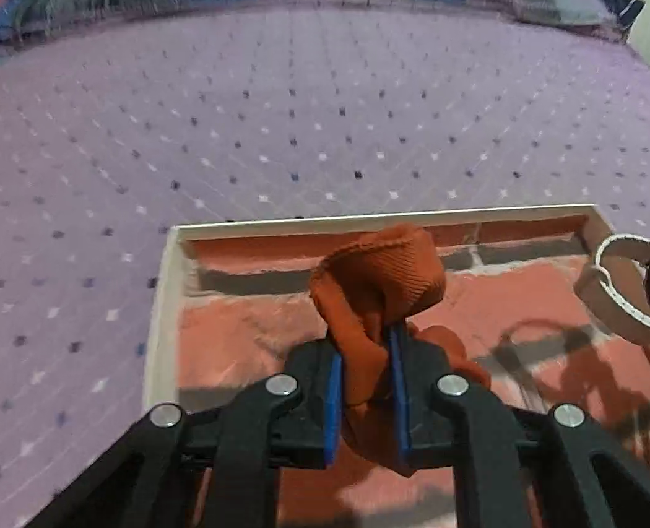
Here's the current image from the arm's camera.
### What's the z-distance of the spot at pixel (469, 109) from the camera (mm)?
400 mm

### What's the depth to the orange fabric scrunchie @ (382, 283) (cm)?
9.6 cm

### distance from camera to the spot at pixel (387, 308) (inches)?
3.9 in

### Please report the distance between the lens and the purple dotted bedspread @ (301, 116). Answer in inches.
14.8 in

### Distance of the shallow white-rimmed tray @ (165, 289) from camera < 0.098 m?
no

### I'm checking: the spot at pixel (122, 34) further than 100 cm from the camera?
no

